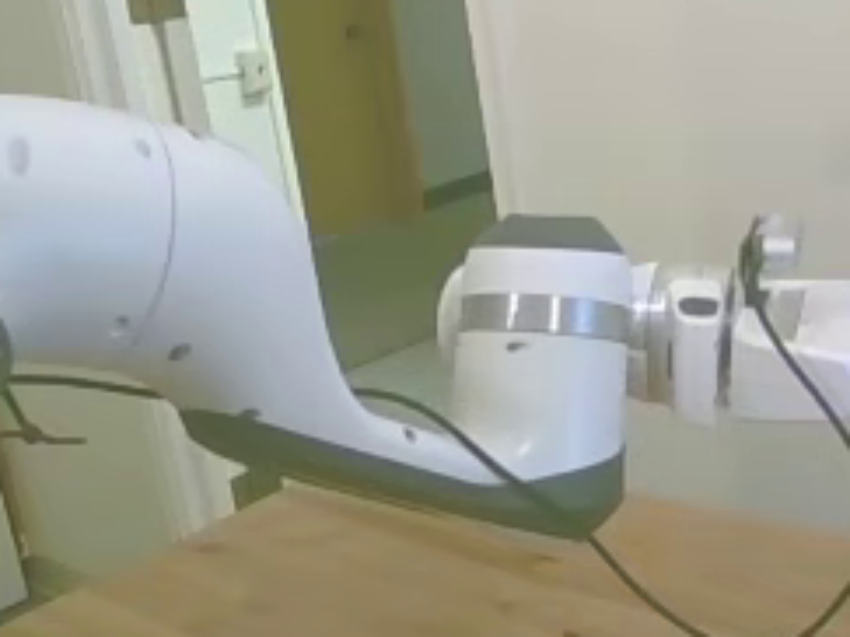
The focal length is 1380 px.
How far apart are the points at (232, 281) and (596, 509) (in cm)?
23.3
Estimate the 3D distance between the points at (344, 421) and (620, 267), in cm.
18.1
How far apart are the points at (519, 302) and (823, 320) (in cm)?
19.1
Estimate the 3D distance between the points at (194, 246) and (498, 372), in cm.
19.4
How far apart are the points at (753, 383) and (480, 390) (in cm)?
14.6
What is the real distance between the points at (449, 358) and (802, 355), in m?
0.226
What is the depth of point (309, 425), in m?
0.633
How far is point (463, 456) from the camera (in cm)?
69.0
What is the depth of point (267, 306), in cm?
60.9
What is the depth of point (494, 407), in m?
0.718
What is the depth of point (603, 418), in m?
0.727
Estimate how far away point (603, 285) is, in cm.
73.2
